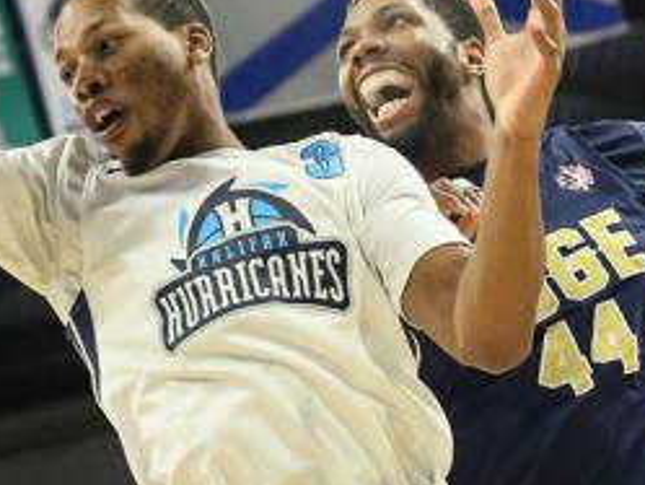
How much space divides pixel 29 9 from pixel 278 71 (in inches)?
54.8

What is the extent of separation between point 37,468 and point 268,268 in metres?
17.4

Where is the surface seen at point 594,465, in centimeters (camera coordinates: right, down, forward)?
(49, 40, 393)

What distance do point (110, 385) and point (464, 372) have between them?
3.18ft

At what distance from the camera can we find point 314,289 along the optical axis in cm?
320

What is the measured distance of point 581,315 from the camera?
4025mm

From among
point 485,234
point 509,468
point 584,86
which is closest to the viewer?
point 485,234

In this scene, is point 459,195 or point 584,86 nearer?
point 459,195

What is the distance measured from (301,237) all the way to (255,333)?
0.18 meters

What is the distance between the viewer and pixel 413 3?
4203 millimetres

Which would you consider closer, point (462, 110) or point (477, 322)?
point (477, 322)

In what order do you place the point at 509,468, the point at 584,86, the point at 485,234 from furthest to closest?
the point at 584,86
the point at 509,468
the point at 485,234

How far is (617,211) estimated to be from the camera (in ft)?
13.7

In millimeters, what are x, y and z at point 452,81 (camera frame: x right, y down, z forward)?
(255, -316, 4235)

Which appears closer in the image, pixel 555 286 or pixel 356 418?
pixel 356 418

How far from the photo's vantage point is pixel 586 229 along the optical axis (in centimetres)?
412

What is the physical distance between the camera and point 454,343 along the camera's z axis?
3.10 meters

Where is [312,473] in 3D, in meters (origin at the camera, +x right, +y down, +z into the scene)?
(-0.01, 0.33, 3.07)

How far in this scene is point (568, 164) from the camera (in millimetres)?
4263

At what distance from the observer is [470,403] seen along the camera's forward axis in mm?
4015

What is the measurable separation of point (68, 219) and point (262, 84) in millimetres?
8508

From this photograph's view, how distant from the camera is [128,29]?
11.1 ft

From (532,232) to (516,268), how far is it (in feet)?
0.18
